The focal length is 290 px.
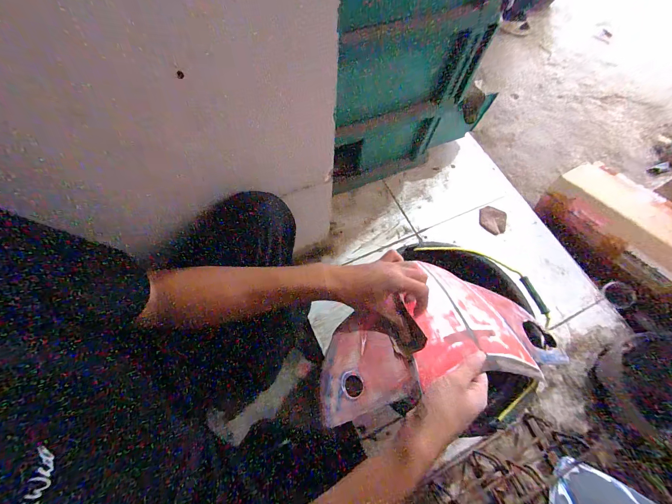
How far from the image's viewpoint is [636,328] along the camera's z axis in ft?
2.55

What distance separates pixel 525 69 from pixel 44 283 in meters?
1.92

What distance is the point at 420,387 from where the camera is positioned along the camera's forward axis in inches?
13.71

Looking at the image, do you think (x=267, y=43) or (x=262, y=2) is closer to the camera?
(x=262, y=2)

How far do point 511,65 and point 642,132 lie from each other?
0.69 metres

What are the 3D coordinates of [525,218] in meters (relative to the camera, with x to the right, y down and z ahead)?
(0.604, -0.106, 0.916)

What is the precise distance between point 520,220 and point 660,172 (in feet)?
2.88

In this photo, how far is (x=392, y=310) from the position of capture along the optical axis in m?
0.39

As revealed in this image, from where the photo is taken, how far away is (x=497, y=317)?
0.44m

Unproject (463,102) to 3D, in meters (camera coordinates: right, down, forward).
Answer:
(0.391, -0.459, 0.877)

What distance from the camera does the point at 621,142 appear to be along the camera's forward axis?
1.34 m

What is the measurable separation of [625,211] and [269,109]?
3.316 feet

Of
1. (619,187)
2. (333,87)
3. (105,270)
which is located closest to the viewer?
(105,270)

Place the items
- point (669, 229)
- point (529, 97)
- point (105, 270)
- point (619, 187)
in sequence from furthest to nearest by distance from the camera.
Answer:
point (529, 97) → point (619, 187) → point (669, 229) → point (105, 270)

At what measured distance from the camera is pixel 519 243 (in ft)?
2.84

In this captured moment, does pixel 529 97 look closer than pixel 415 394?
No

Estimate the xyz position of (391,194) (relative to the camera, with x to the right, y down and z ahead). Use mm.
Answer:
(175, -182, 905)

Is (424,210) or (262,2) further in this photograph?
(424,210)

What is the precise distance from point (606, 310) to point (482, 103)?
703 millimetres

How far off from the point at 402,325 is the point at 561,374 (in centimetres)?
65.0

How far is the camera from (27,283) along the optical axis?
10.90 inches

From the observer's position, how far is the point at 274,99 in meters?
0.37

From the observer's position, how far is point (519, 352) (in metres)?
0.40
